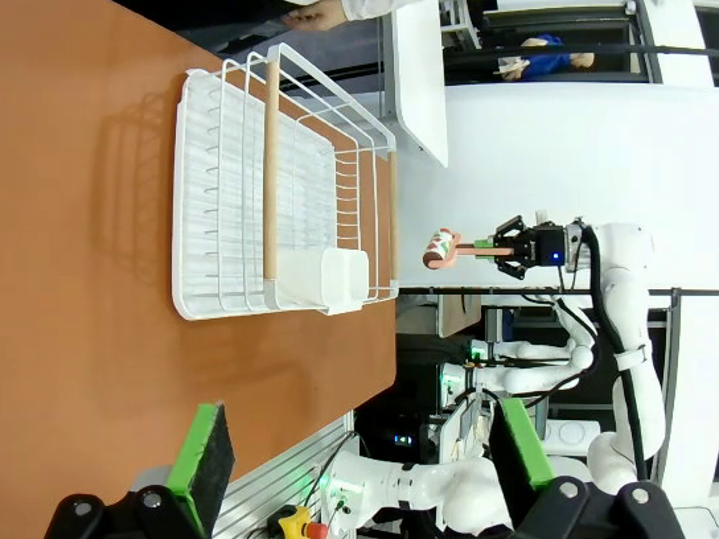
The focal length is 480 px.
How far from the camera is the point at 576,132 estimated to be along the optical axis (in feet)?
6.22

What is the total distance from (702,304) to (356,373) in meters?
2.71

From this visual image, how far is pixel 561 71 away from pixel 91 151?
9.682ft

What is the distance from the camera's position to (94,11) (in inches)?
15.33

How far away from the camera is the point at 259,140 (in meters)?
0.69

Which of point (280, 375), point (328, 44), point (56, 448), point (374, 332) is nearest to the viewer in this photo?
point (56, 448)

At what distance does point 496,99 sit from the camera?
1.99 metres

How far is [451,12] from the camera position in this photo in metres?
2.60

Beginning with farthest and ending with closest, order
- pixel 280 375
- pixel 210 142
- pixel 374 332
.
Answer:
pixel 374 332 > pixel 280 375 > pixel 210 142

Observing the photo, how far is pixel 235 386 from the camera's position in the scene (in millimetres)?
619

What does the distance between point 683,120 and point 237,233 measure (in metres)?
2.06

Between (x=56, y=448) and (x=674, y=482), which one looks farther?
(x=674, y=482)

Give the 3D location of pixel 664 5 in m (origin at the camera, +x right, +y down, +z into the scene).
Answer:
(2.097, -1.828, 2.467)

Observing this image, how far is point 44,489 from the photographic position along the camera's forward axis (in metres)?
0.33

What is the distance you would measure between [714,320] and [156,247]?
3.28 m

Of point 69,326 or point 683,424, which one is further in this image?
point 683,424

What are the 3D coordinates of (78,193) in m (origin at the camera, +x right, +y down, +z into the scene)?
(-0.265, -0.073, 0.397)

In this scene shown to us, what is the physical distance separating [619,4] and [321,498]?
3516 millimetres

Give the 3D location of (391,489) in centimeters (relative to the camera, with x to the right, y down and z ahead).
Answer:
(7.3, 49.2, 99.6)

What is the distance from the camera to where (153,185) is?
0.49 m

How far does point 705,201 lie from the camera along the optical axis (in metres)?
1.74

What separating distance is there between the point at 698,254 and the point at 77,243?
225.3 centimetres
